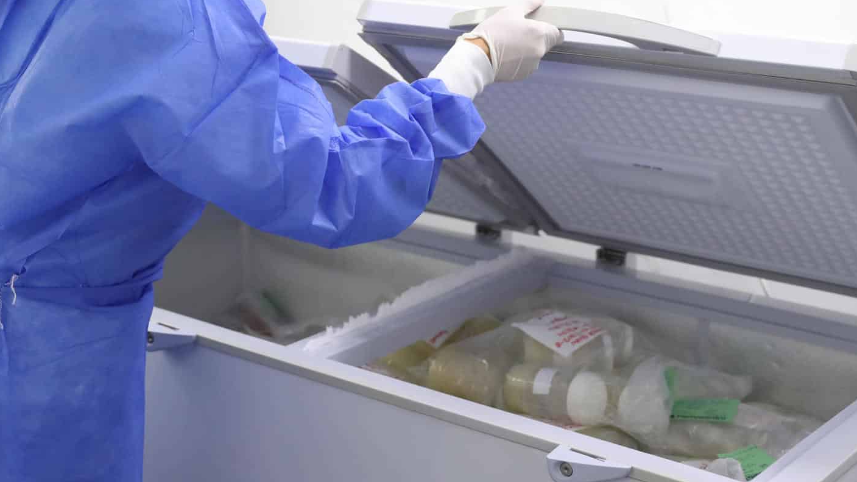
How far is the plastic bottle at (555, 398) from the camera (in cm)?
145.6
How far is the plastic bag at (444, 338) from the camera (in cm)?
158.6
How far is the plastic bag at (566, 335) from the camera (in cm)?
154.8
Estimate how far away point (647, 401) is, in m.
1.433
